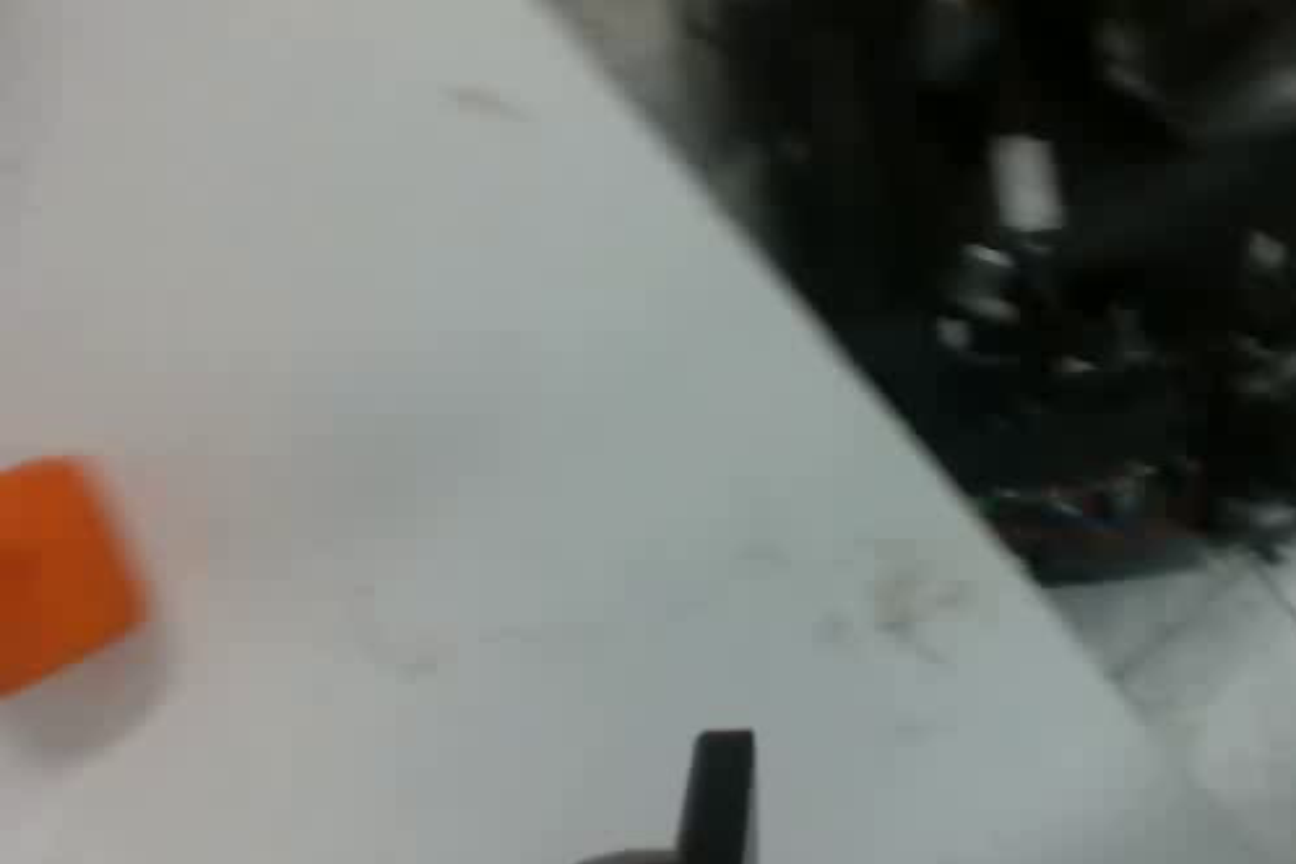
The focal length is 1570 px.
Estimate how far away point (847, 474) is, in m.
0.45
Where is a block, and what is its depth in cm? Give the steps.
Pixel: (58, 571)
Opposite edges: (74, 459), (74, 664)
Apparent span = 664 - 459 = 205 px
True span ≈ 5.2 cm
Distance from the camera = focal length · true span / apparent span = 1570 · 5.2 / 205 = 39.8 cm
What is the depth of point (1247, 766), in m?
1.35
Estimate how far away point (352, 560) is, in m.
0.43
